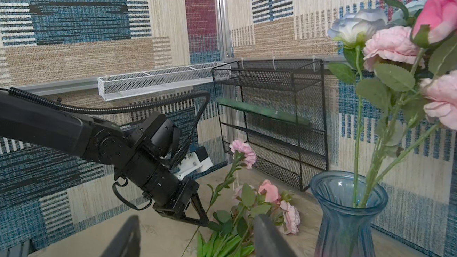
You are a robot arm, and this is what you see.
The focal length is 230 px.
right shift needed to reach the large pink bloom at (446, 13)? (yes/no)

Yes

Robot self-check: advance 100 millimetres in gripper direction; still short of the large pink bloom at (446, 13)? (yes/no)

Yes

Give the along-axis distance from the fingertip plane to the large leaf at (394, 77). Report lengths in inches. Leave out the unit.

9.1

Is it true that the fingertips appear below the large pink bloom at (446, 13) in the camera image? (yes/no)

Yes

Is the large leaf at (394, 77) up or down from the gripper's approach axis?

down

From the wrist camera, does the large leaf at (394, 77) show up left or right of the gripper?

right

